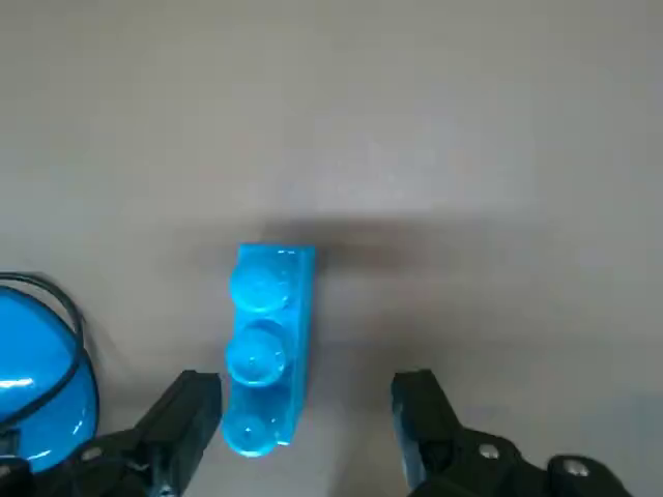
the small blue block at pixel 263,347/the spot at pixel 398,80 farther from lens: spot at pixel 398,80
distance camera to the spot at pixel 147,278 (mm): 230
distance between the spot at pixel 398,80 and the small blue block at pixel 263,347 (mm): 150
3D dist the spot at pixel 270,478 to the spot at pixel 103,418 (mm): 108
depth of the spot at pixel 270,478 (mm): 232
